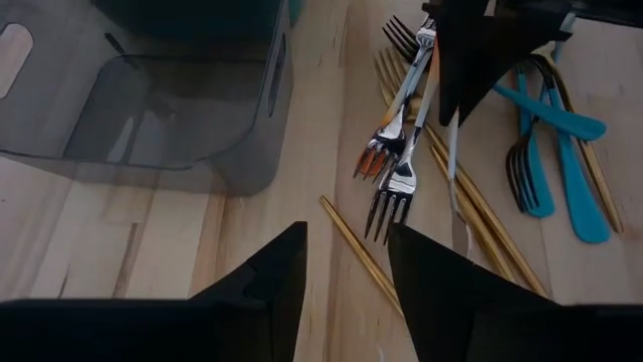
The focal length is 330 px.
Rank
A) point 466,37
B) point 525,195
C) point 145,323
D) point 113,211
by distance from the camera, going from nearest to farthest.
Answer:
point 145,323 → point 466,37 → point 525,195 → point 113,211

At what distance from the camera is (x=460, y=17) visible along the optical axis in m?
0.18

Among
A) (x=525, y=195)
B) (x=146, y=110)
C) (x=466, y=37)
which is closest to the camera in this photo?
(x=466, y=37)

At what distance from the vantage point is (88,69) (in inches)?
10.93

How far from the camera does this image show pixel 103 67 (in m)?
0.29

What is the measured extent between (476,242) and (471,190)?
35 mm

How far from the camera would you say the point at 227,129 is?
25.8 centimetres

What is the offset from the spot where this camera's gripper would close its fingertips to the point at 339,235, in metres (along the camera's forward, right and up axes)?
(0.111, 0.000, -0.016)

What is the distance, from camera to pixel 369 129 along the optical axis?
24.9 cm

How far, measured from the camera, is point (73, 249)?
23.0cm

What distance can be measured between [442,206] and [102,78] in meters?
0.30

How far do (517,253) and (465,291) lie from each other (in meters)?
0.17

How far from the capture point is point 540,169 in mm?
222

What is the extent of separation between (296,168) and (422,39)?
15.0 centimetres

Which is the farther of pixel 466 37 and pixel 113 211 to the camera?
pixel 113 211

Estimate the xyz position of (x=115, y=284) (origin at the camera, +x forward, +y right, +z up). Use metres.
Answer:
(0.218, -0.141, -0.067)

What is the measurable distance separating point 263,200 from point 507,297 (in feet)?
0.62

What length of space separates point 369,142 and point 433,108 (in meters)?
0.06

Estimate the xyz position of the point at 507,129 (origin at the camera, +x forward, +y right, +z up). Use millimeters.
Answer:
(240, 137, 41)

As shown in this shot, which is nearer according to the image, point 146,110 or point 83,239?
point 83,239

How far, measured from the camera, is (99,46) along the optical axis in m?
0.28

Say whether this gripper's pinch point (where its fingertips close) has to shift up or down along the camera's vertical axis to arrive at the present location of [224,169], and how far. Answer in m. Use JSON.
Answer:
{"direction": "up", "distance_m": 0.028}

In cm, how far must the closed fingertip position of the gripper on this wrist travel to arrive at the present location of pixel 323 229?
11.4

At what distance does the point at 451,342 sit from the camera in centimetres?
6.7

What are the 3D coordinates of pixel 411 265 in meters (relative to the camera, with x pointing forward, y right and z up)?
(0.086, 0.023, -0.021)

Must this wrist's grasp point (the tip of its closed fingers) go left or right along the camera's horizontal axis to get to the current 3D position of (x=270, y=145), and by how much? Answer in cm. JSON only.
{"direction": "left", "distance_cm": 4.5}

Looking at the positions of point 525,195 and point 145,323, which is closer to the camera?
point 145,323
